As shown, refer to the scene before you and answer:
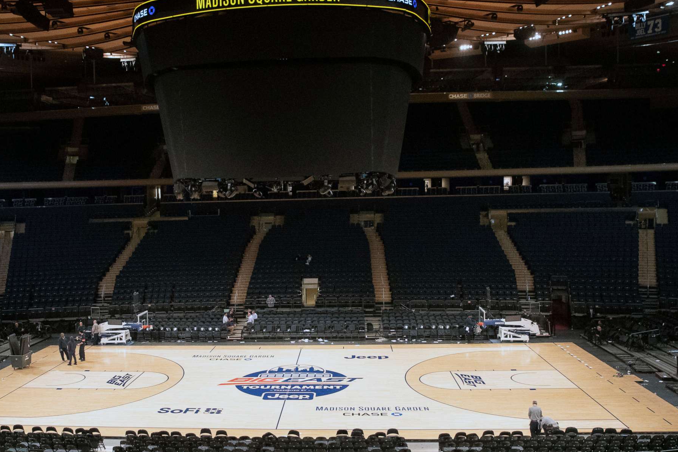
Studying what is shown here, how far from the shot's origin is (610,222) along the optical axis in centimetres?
3756

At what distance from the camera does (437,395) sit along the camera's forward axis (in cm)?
2090

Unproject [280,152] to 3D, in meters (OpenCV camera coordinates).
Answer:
(-1.03, -1.29, 11.30)

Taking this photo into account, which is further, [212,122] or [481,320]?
[481,320]

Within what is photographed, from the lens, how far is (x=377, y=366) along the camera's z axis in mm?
25000

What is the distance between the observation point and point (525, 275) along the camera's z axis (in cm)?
3473

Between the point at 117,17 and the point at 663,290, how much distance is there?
2816 centimetres

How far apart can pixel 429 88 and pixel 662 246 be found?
14.8 meters

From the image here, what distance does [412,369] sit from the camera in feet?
80.2

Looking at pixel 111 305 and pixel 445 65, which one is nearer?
pixel 111 305

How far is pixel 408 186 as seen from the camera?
144 feet

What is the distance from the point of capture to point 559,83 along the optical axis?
122ft

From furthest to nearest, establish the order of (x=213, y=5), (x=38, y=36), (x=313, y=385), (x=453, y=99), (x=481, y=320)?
(x=453, y=99) → (x=481, y=320) → (x=313, y=385) → (x=38, y=36) → (x=213, y=5)

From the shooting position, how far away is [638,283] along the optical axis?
32854 mm

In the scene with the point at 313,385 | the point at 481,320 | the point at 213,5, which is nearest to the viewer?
the point at 213,5

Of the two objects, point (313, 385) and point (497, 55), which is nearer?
point (313, 385)

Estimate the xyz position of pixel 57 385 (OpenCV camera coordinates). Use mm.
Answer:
(-10098, 5711, 21980)

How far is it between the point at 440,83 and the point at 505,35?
17609 millimetres

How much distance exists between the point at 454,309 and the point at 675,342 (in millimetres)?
9933

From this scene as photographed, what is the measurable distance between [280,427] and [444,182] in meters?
27.8

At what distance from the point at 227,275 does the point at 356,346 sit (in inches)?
382

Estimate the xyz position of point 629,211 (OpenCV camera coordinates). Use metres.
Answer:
(16.44, -0.75, 38.21)

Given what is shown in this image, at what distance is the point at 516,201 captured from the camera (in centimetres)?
4085
